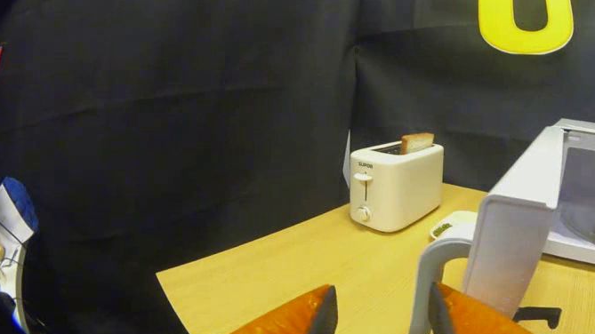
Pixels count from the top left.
depth at the surface at (379, 265) ... 42.3 cm
depth order the surface at (348, 151) vs the surface at (554, 234) - farther ... The surface at (348, 151)
the surface at (178, 0) vs the surface at (339, 160) farther ... The surface at (339, 160)
the surface at (574, 256) depth estimate ... 26.3 cm
